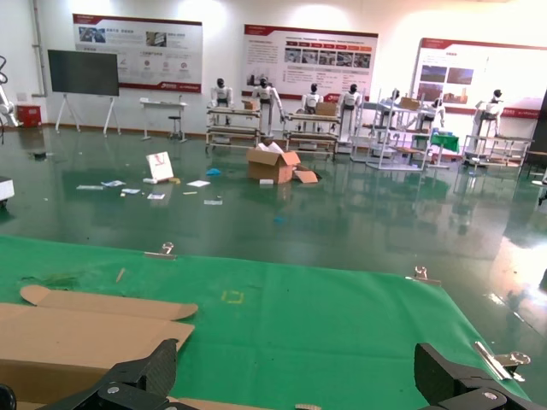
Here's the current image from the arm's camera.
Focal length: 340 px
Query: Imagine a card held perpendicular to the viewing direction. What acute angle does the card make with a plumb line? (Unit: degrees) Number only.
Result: 17
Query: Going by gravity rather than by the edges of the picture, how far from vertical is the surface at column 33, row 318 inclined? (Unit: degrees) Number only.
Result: 72
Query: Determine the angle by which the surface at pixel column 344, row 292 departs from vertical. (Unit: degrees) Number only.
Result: 90
